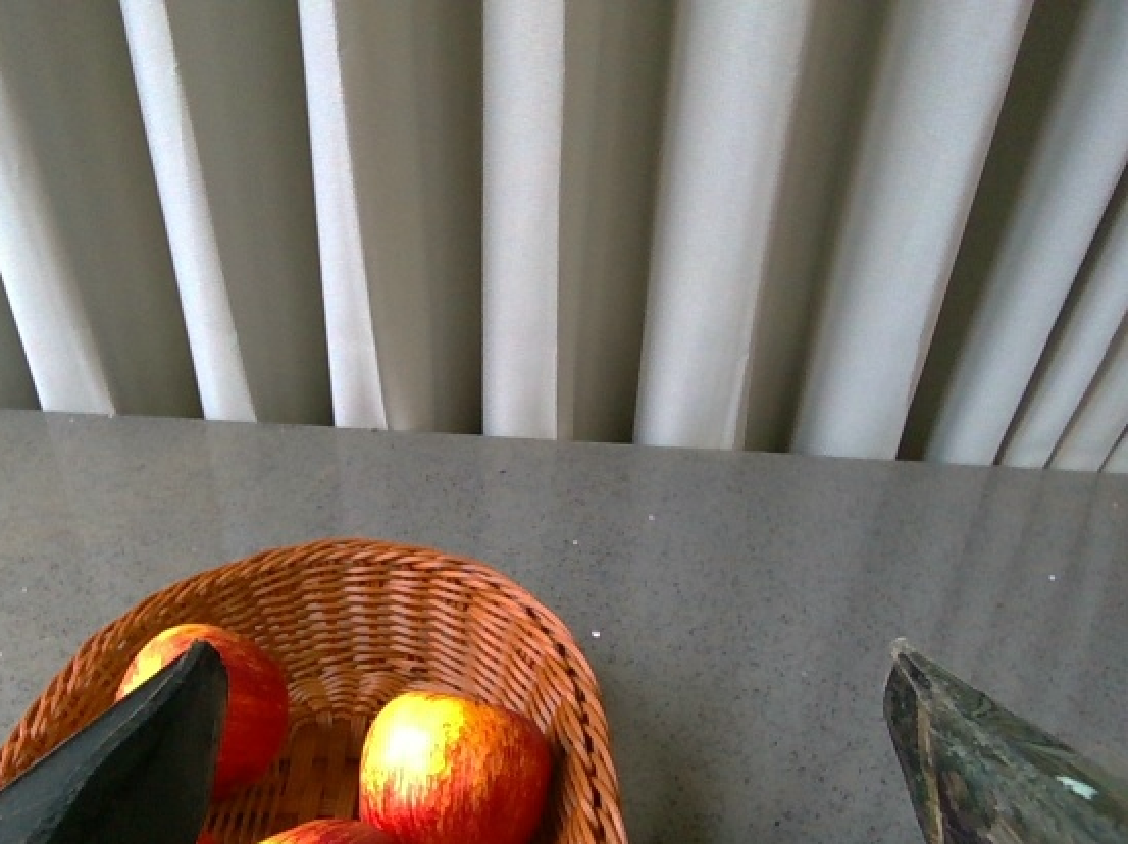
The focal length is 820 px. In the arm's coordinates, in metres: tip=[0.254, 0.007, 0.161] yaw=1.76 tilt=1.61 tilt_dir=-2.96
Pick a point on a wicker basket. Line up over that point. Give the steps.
Wicker basket: at (368, 620)
Spot straight below the gripper: below the picture
Offset right in the picture ≈ -0.059 m
Offset up in the picture ≈ 0.272 m
Picture right, in the arm's axes = (cos(yaw), sin(yaw)) = (cos(1.76), sin(1.76)) = (-0.188, 0.982)
Picture up, in the arm's axes = (-sin(yaw), cos(yaw)) = (-0.982, -0.188)
Move = offset right × picture right + offset up × picture up = -0.059 × (-0.188, 0.982) + 0.272 × (-0.982, -0.188) = (-0.256, -0.109) m
Goal = tip + move = (0.254, 0.007) + (-0.256, -0.109) = (-0.002, -0.102) m
Distance to move = √((-0.256)² + (-0.109)²) = 0.278 m
Lined up to begin with (within 0.02 m)? 0.278 ≥ 0.02, so no
